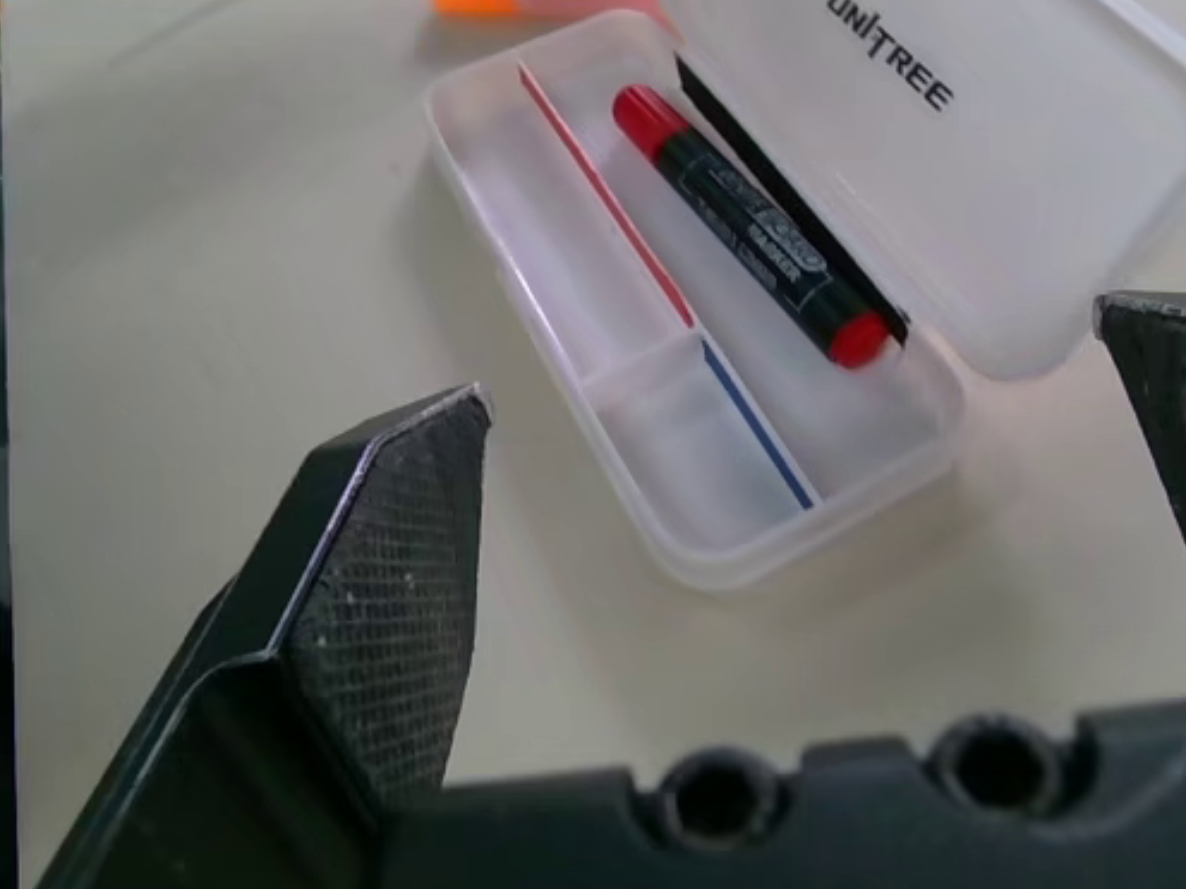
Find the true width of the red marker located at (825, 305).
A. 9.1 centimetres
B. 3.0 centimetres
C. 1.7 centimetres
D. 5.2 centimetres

C

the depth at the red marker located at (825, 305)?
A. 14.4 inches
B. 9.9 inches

B

